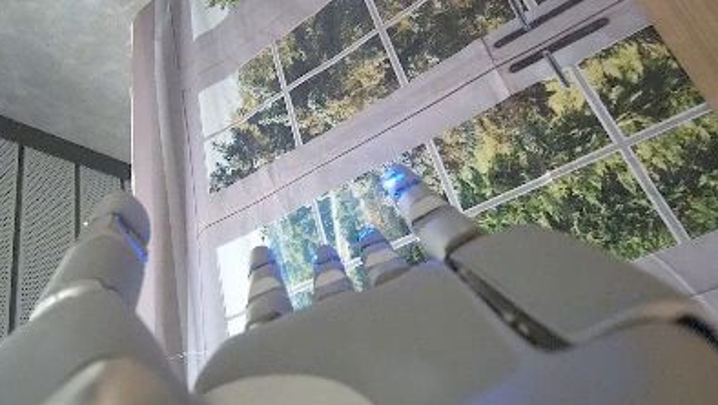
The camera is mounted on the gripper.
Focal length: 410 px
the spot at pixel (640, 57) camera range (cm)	52.7
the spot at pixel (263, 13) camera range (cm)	80.7
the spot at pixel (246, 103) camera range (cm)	76.0
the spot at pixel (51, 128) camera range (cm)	131.6
